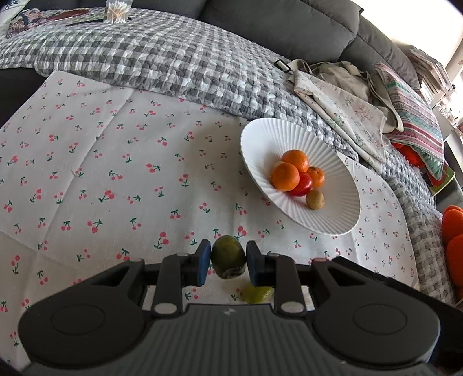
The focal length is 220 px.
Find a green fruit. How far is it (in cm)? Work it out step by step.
Position in the image: (227, 253)
Edge pixels: (220, 237), (235, 277)
Apparent span = sqrt((235 - 220)**2 + (277 - 237)**2) = 43 px
Physical span ~ 2.8 cm
Depth = focal length * physical span / apparent span = 220 * 2.8 / 43 = 14.3 cm
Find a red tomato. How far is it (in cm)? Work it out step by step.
Position in the image: (304, 186)
Edge pixels: (296, 196), (308, 173)
Apparent span = sqrt((308 - 296)**2 + (196 - 173)**2) = 26 px
Physical span ~ 3.6 cm
Depth = focal length * physical span / apparent span = 220 * 3.6 / 26 = 30.5 cm
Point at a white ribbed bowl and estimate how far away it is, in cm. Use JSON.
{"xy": [266, 137], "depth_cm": 32.4}
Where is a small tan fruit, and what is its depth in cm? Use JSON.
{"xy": [314, 199], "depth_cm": 27.4}
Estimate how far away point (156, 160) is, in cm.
25.5
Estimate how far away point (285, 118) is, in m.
0.378
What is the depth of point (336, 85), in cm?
56.4
